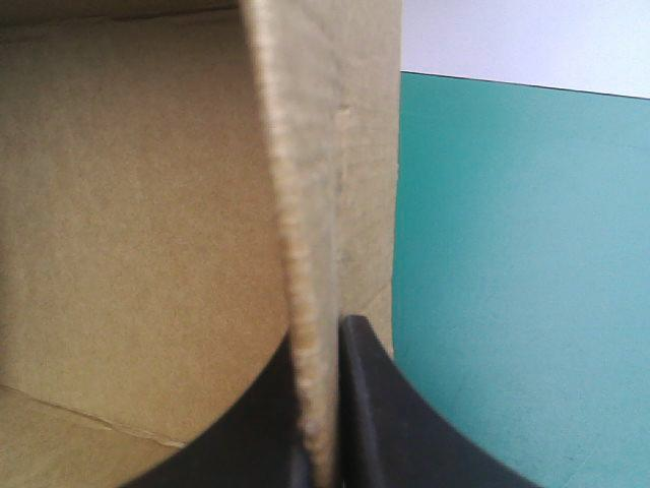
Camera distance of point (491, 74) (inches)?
20.8
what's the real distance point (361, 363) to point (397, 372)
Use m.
0.007
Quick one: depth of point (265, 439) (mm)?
70
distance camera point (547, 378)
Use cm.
35.4
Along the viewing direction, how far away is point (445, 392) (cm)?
36.9
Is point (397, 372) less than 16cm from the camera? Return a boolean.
True
